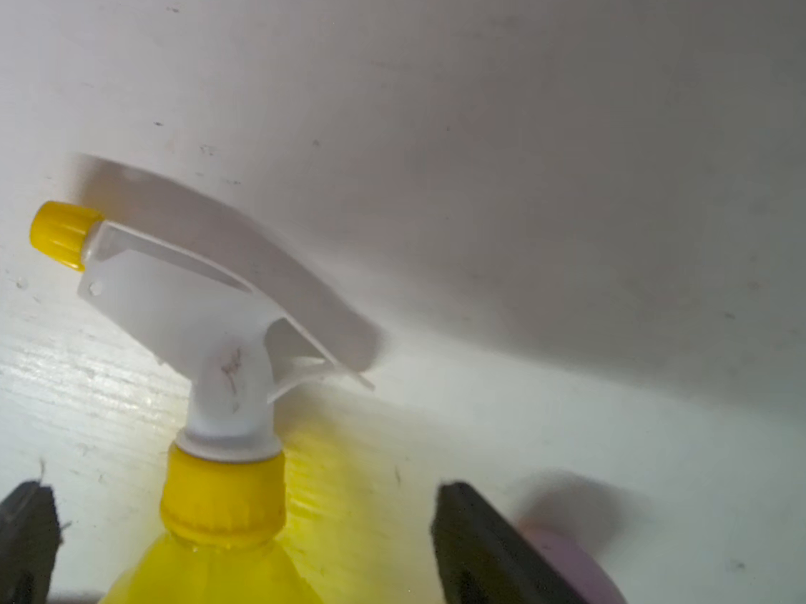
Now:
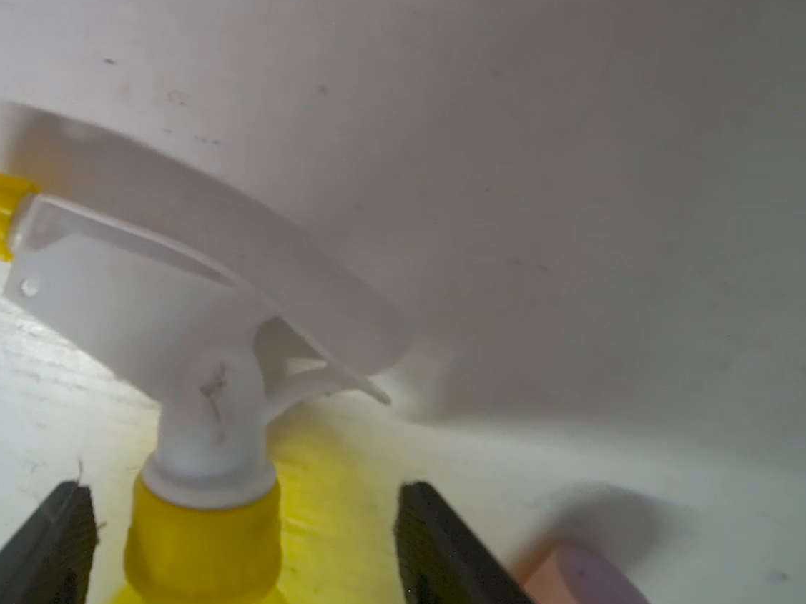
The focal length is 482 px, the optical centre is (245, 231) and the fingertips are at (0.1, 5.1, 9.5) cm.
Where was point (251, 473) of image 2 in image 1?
[260, 438]
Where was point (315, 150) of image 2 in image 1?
[310, 188]
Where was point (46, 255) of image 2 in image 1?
[110, 265]
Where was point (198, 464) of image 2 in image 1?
[218, 427]
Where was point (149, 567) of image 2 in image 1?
[178, 509]
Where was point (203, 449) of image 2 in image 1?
[223, 415]
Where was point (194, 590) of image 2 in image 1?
[213, 525]
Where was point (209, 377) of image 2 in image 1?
[228, 360]
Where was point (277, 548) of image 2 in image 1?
[280, 503]
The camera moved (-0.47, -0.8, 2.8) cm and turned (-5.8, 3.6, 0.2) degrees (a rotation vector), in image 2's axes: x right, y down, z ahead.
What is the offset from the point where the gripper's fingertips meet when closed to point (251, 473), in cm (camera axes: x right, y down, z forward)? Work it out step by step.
In image 1: (260, 438)
Lens distortion: small
With the camera's turn undone = (260, 438) rotated by (5.8, -3.6, -0.2) degrees = (230, 382)
Shift in y = 382 − 473 = -91 px
Pixels from centre = 382 − 231 = 151 px
Depth = (focal length × move down − pixels from centre × move ahead) / shift = (482 × (-0.8) − 151 × 2.8) / (-91) = (-385.6 − 422.8) / (-91) = -808.4 / (-91) = 8.9 cm
Right of the camera ≈ 0.1 cm
Down from the camera ≈ 4.2 cm
From the fingertips = (right, down, depth) − fingertips = (0.1, 4.2, 8.9) − (0.1, 5.1, 9.5) = (0.0, -0.9, -0.6) cm
Between the fingers? maybe
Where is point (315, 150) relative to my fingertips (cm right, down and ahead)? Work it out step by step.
In image 1: (310, 188)
Lens distortion: small
With the camera's turn undone = (310, 188) rotated by (5.8, -3.6, -0.2) degrees = (280, 138)
Shift in x = 280 − 315 = -35 px
Pixels from centre = 280 − 245 = 35 px
Depth = (focal length × move right − pixels from centre × move ahead) / shift = (482 × (-0.47) − 35 × 2.8) / (-35) = (-226.54 − 98) / (-35) = -324.54 / (-35) = 9.3 cm
Right of the camera = (x − centre x) × depth / focal length = (315 − 245) × 9.3 / 482 = 1.4 cm
Down from the camera = (y − centre y) × depth / focal length = (150 − 231) × 9.3 / 482 = -1.6 cm
From the fingertips = (right, down, depth) − fingertips = (1.4, -1.6, 9.3) − (0.1, 5.1, 9.5) = (1.3, -6.7, -0.2) cm
Between the fingers? no
